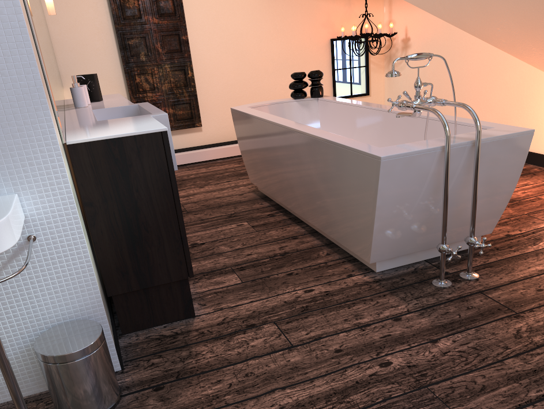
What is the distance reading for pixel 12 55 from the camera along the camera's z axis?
1.49 meters

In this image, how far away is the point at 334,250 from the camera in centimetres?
283

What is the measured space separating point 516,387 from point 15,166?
176 cm

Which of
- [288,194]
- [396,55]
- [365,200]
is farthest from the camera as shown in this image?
[396,55]

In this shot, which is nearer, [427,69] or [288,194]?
[288,194]

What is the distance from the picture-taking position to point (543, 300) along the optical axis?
216 cm

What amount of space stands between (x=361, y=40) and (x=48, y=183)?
4.69 metres

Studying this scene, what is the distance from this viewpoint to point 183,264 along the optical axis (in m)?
2.15

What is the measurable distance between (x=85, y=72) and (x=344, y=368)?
13.0 feet

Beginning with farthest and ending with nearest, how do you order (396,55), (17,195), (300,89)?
(396,55)
(300,89)
(17,195)

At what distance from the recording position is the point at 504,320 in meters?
2.04

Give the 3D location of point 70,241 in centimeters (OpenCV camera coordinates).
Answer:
(-67, 12, 171)

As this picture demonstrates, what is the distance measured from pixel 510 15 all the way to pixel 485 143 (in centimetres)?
106

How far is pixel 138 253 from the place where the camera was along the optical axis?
2.07 meters

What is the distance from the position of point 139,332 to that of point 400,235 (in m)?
1.25

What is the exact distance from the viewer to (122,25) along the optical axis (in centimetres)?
470

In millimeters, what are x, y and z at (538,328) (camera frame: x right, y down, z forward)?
(1037, 484, 1974)

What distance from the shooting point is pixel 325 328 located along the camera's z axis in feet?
6.90

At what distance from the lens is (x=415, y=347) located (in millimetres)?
1930

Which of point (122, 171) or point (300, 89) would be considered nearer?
point (122, 171)

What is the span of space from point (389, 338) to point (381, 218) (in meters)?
0.52

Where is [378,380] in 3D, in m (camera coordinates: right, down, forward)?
(0.37, 0.62, 1.77)

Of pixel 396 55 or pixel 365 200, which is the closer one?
pixel 365 200
